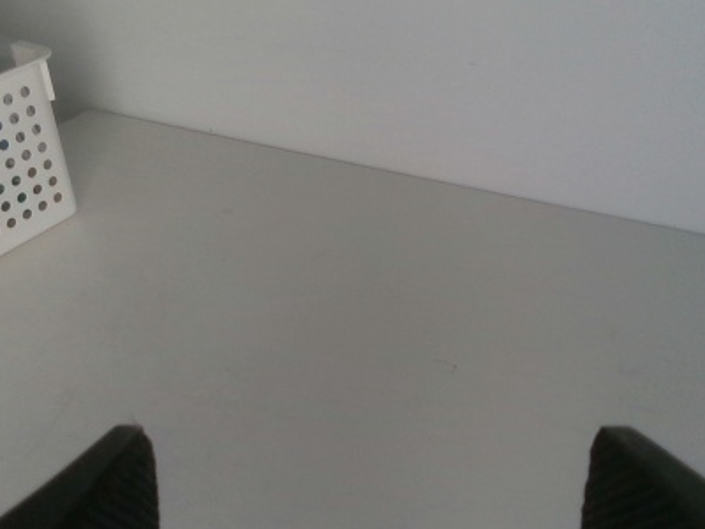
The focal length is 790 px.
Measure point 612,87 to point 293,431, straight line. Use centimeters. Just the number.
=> 33.9
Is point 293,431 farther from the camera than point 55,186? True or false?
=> false
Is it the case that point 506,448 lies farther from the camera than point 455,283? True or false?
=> false
